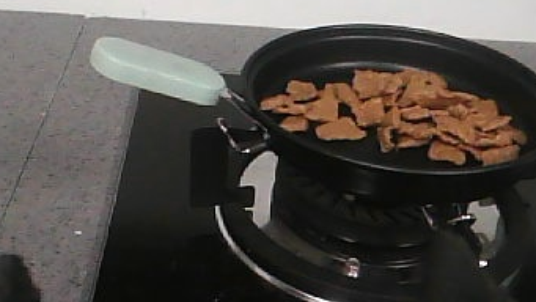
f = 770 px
Quick question, how long is the pale-green handle? Use a full sentence. Along its longest axis, the pale-green handle measures 6.3 cm.
Which of the pale-green handle or the black frying pan is the shorter distance from the camera? Use a full sentence. Of the pale-green handle and the black frying pan, the one in front from the camera's view is the pale-green handle.
